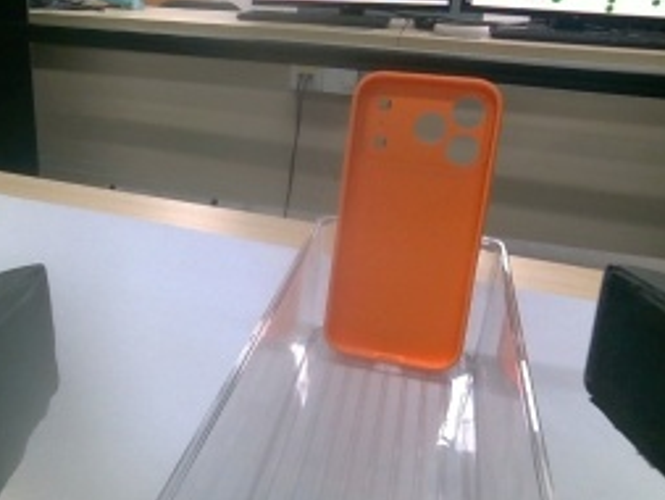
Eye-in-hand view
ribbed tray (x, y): [371, 472]
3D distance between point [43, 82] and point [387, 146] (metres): 1.641
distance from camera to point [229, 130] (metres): 1.580
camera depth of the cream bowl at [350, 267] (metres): not visible
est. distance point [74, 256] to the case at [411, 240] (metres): 0.247
